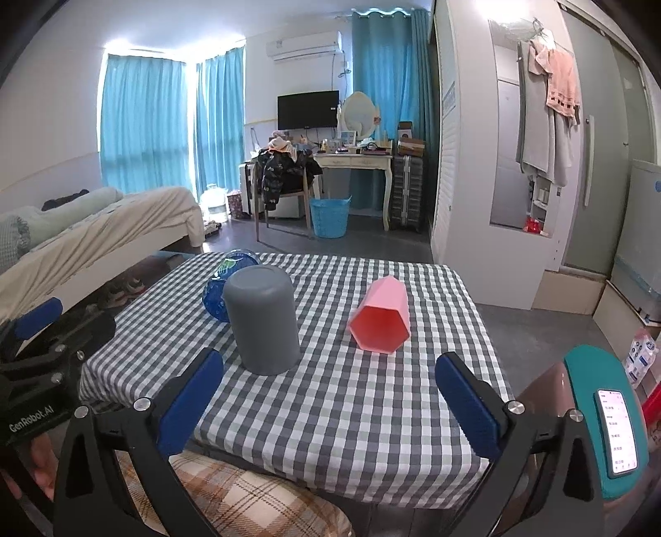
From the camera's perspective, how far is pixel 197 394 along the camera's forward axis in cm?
7.9

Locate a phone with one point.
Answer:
(615, 426)

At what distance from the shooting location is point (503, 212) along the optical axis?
97.1cm

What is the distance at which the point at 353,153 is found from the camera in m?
2.157

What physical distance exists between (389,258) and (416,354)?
155.3 cm

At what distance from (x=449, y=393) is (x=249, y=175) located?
2.858 m

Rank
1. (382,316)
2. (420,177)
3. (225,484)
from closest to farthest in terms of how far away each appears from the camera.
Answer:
(225,484)
(382,316)
(420,177)

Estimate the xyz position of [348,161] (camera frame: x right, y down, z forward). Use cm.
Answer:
(16.5, -104.8, 214.3)

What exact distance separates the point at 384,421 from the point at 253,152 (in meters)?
3.098

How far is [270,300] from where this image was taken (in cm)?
21.9

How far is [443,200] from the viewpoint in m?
1.385

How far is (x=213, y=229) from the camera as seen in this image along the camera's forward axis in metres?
2.368

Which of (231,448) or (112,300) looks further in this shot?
(112,300)

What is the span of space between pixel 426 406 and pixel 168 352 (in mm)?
305

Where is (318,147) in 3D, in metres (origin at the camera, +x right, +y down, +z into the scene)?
(-0.121, -1.367, 2.444)

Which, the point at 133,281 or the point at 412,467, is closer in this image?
the point at 412,467

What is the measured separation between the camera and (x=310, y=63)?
210.2cm

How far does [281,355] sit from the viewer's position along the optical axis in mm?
245

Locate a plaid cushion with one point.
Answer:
[231, 492]
